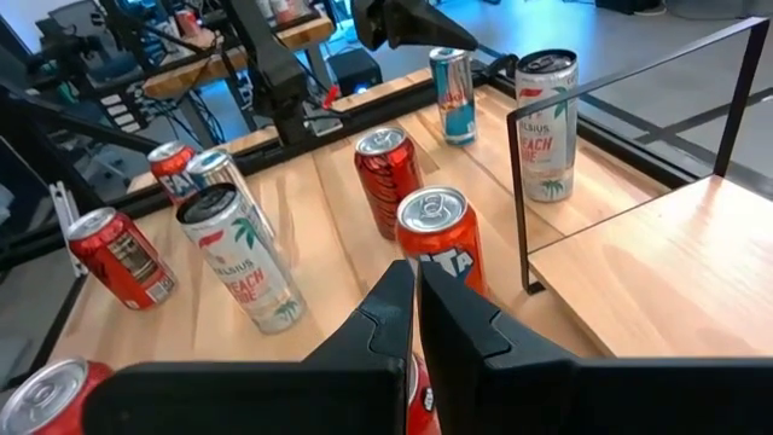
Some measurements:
[request] If the red cola can @ (384, 149) and the silver can @ (213, 169) were accidentally swapped, on which side of the silver can @ (213, 169) would the red cola can @ (384, 149) then be, right or left?
[reply] left
[request] If one sentence says the silver can @ (213, 169) is not left of centre and another says the silver can @ (213, 169) is not right of centre, which sentence is correct, the second or the first?
[reply] the second
